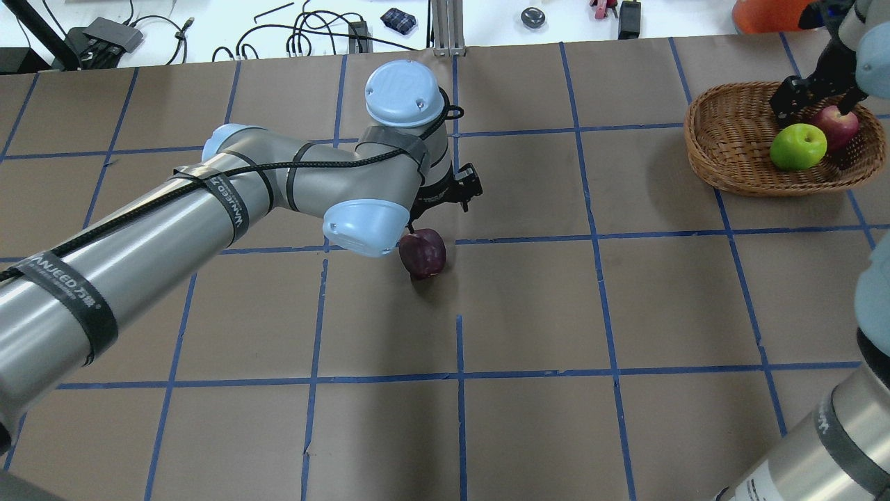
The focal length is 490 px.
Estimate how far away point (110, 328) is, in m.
0.334
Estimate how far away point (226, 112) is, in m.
1.041
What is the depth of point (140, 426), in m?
0.779
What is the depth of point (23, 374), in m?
0.284
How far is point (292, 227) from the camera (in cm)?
91.5
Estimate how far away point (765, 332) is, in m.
0.791
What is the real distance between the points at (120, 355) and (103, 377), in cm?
4.2
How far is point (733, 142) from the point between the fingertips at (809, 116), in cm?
14.4
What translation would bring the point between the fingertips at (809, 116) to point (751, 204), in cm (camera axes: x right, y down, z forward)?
-3.2, 13.2, 9.8
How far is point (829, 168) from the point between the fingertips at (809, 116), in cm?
17.5
